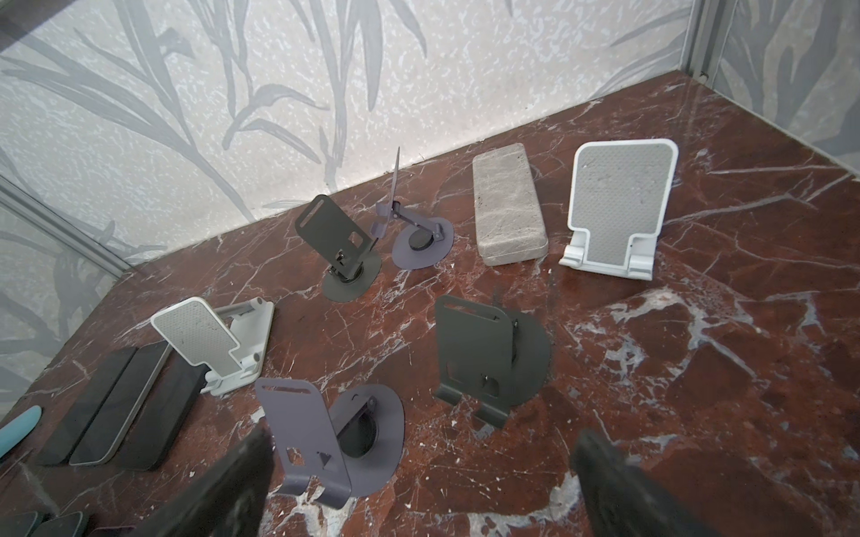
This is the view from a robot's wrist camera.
jaw tips to the dark grey stand near (494,342) forward along the tool axis	10 centimeters
the white stand near (231,349) L/R of the jaws	left
lateral correction for the dark grey stand near (494,342)	right
the white stand near (231,349) camera range	33 centimeters
